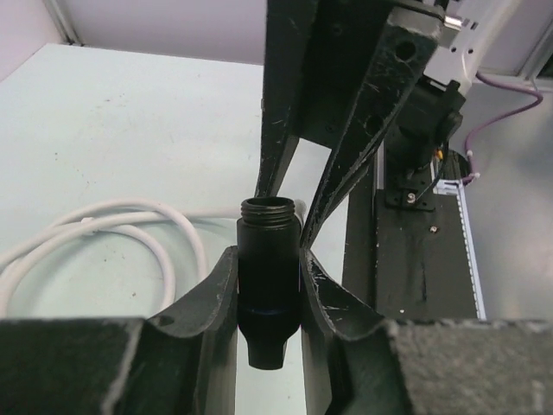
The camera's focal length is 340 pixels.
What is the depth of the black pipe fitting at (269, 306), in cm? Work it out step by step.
True span ≈ 6.6 cm
Endpoints: (269, 195), (269, 369)
Span in the image = 369 - 195 = 174 px
Distance from the camera = focal length · true span / span in the image = 340 · 6.6 / 174 = 12.9 cm
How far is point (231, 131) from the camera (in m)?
0.586
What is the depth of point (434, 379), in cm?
3.5
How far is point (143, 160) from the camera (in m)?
0.543
